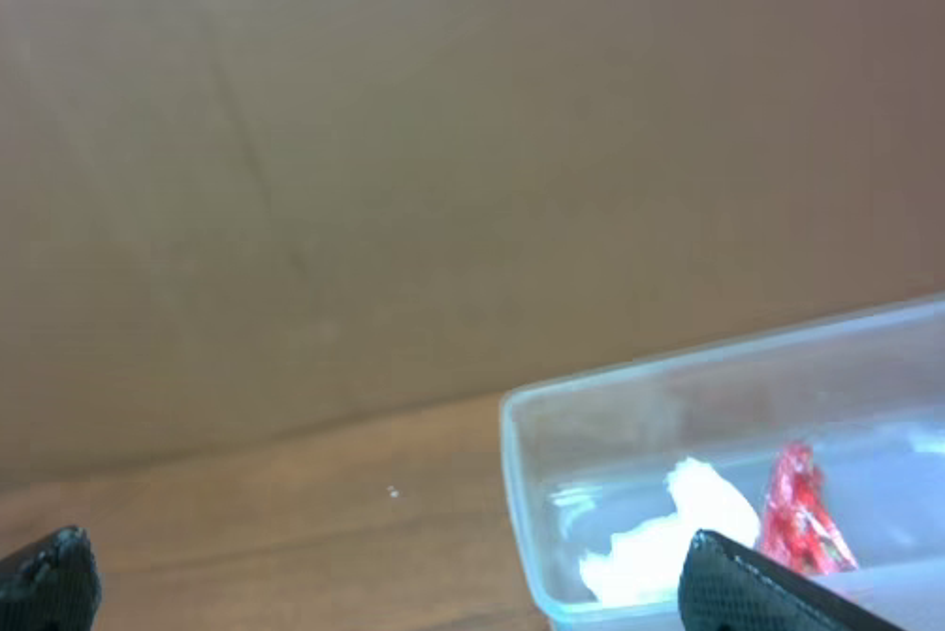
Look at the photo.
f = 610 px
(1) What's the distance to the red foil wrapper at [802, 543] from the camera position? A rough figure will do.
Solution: Its depth is about 36 cm.
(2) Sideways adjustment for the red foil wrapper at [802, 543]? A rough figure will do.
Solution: Something like 25 cm right.
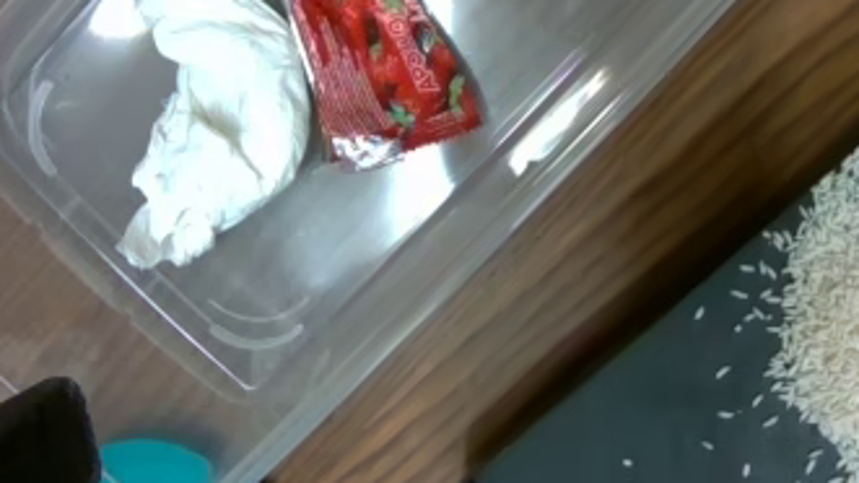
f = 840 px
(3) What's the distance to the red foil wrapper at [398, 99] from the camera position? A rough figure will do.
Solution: Its depth is about 31 cm.
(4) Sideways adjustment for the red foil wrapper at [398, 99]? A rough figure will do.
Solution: Something like 4 cm left.
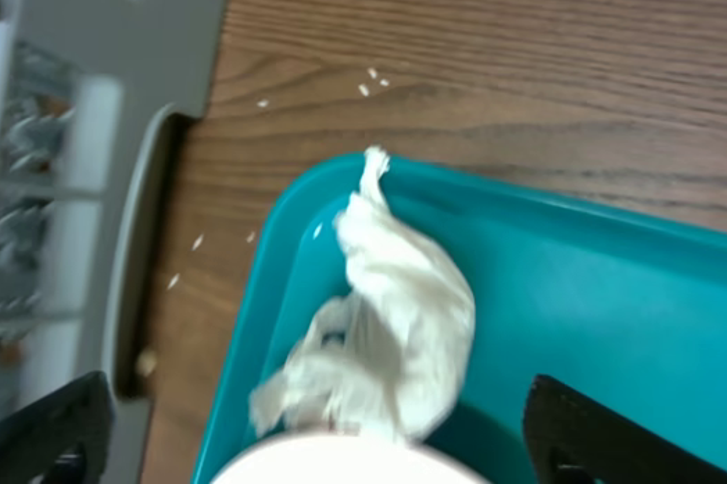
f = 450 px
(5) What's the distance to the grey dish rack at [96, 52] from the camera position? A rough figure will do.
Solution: Its depth is about 18 cm.
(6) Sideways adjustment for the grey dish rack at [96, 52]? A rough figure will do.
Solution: Something like 9 cm left.
